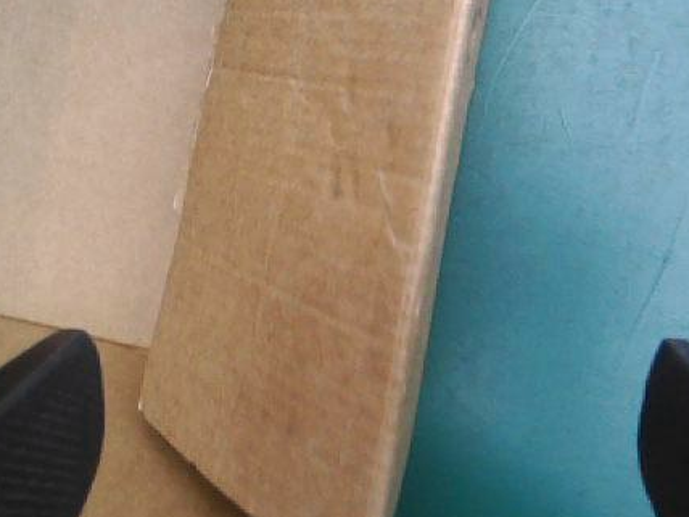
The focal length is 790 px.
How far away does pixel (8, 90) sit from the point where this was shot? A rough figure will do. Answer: 299 mm or so.
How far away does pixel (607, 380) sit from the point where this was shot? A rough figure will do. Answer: 265 mm or so.
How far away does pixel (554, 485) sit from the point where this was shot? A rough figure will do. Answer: 272 mm or so.
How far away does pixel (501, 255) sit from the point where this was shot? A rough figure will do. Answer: 269 mm or so.
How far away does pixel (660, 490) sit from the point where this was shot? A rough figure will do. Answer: 118 mm or so.
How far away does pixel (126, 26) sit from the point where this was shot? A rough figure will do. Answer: 288 mm or so.
